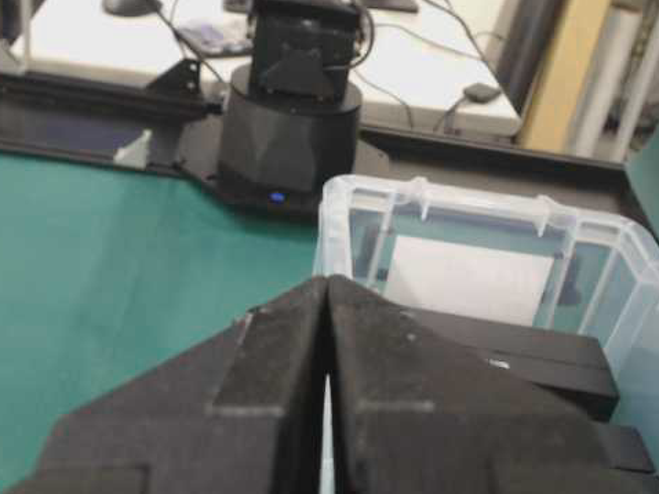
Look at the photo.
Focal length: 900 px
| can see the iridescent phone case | No |
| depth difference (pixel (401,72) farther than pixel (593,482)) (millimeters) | 1176 |
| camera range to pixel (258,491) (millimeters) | 82 |
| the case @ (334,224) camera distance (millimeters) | 471 |
